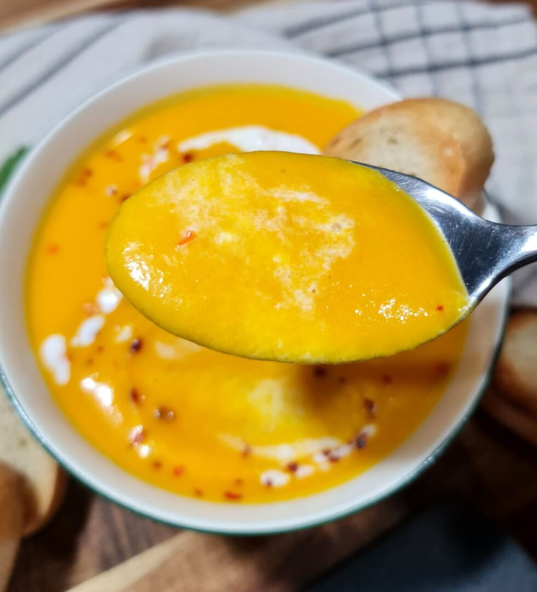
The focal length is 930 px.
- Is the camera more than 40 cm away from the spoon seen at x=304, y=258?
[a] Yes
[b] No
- b
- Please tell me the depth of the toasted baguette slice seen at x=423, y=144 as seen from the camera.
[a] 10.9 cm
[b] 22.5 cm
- b
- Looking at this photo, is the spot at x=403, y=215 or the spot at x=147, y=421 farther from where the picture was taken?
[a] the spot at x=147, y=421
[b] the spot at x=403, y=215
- a
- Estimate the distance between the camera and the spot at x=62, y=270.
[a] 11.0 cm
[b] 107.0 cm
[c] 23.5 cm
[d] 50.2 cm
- c
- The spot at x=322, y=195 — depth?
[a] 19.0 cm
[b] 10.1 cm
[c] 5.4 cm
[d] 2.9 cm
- a
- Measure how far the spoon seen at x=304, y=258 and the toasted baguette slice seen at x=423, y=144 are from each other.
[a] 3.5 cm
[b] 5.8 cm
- b
